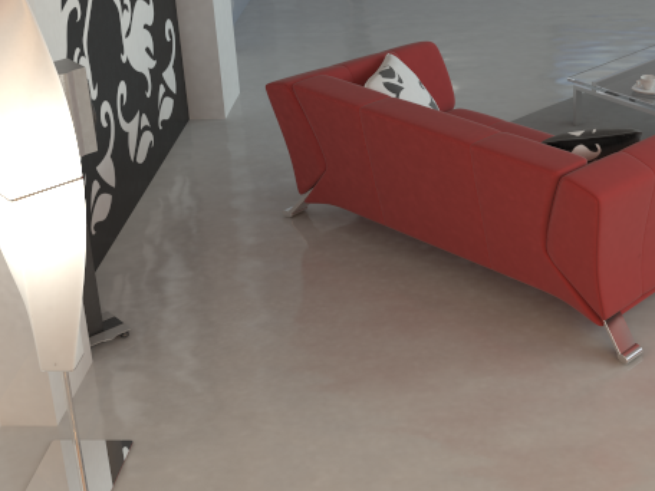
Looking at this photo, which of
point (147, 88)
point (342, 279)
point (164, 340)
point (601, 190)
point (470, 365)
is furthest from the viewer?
point (147, 88)

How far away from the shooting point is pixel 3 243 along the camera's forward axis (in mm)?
3943

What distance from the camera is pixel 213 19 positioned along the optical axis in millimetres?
6773

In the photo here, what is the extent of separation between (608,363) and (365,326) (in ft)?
3.14

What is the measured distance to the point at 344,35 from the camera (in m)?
8.21

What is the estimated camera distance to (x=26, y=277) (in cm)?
389

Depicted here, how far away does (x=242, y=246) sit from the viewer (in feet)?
18.6

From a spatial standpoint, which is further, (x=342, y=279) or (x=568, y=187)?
(x=342, y=279)

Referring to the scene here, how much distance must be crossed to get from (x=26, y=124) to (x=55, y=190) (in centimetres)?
23

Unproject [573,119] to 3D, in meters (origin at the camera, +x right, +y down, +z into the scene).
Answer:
(1.29, -0.66, 6.59)

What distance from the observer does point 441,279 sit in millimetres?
5289

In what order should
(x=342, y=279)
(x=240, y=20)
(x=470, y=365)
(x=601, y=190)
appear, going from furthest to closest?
1. (x=240, y=20)
2. (x=342, y=279)
3. (x=470, y=365)
4. (x=601, y=190)

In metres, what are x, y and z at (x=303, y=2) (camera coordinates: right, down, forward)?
(-0.17, -1.71, 8.91)

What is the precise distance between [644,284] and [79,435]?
6.90 ft

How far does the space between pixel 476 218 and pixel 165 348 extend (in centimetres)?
128

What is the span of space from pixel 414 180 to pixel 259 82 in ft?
8.76

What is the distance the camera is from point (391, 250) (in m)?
5.54

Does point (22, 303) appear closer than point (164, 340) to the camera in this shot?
Yes

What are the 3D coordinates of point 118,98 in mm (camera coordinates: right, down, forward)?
(-941, -669, 5836)

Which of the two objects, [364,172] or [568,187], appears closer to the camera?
[568,187]

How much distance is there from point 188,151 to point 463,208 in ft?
7.14

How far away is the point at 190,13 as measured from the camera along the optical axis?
267 inches

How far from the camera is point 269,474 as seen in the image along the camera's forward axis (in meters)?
4.25
